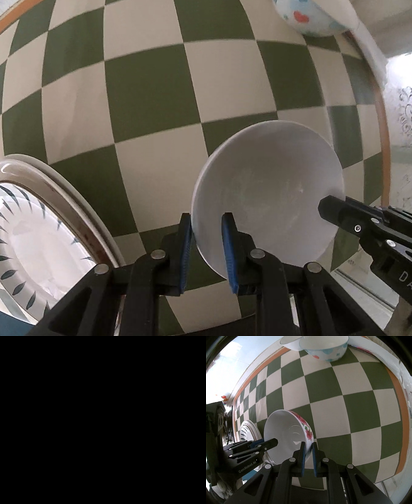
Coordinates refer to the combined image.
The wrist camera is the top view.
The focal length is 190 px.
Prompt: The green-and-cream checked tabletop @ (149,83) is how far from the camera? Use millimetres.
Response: Roughly 130 mm from the viewpoint.

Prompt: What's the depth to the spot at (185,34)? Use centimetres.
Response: I'd say 13.0 cm.

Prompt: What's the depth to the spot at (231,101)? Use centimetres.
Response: 14.4 cm from the camera.

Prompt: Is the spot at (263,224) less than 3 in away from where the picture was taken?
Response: No

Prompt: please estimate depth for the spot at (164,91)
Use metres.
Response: 0.133 m or so.

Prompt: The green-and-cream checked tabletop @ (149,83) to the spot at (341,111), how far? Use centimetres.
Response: Approximately 20.3 cm.

